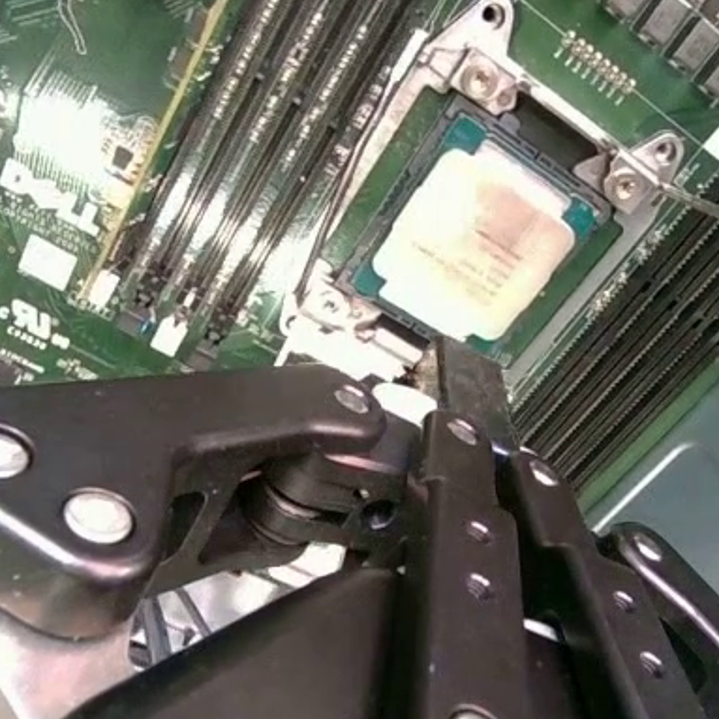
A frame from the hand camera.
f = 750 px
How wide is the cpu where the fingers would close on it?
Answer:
I'd say 4.3 centimeters.
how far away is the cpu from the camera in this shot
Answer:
19.5 centimeters or so.
